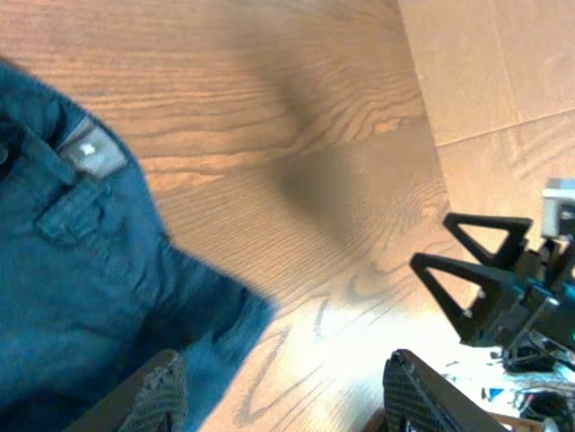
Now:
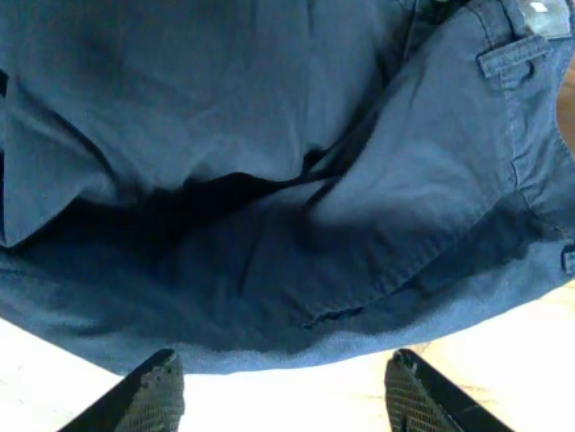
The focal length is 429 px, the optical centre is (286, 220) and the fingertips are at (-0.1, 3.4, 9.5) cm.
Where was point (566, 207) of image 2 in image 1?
[205, 295]
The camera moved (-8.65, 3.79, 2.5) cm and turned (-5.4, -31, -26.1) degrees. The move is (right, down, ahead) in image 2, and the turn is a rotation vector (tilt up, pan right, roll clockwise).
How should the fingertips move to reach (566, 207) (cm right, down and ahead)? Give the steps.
Same point in image 1: (205, 295)
Lens distortion: small
Corrected for the turn = (205, 295) rotated by (5.4, 31, 26.1) degrees = (419, 266)
Disparity in x = 419 - 566 = -147 px
Pixels from centre = 419 - 286 = 133 px
Depth = (focal length · move right - pixels from centre · move ahead) / disparity = (429 · (-8.65) - 133 · 2.5) / (-147) = (-3710.85 - 332.5) / (-147) = -4043.35 / (-147) = 27.5 cm
Right of the camera ≈ 18.2 cm
Down from the camera ≈ -0.9 cm
From the fingertips = (right, down, depth) - fingertips = (18.2, -0.9, 27.5) - (-0.1, 3.4, 9.5) = (18.3, -4.3, 18.0) cm
Would closing now pinch that exact spot? no
